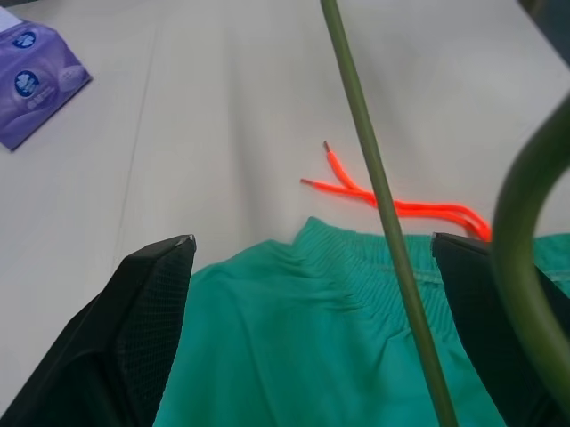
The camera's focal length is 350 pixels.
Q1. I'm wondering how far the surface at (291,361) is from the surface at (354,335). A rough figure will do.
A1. 4 cm

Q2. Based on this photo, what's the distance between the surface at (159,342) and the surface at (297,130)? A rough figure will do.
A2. 24 cm

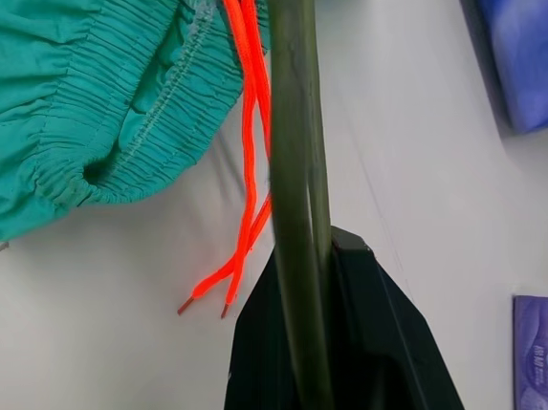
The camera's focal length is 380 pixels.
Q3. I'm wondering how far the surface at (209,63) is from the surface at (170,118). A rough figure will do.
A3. 2 cm

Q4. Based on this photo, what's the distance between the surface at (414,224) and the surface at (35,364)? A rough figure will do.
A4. 26 cm

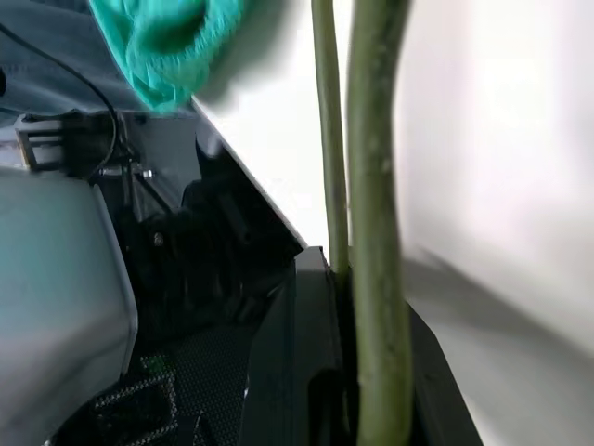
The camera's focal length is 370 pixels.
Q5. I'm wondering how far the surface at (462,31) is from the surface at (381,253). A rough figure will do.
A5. 6 cm

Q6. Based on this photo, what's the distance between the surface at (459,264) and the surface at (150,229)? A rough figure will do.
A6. 22 cm

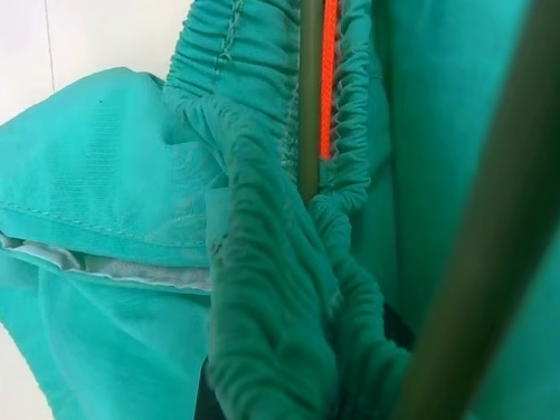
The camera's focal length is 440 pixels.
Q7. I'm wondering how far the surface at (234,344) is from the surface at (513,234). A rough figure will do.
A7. 4 cm

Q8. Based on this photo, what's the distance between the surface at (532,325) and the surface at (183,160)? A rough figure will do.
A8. 11 cm

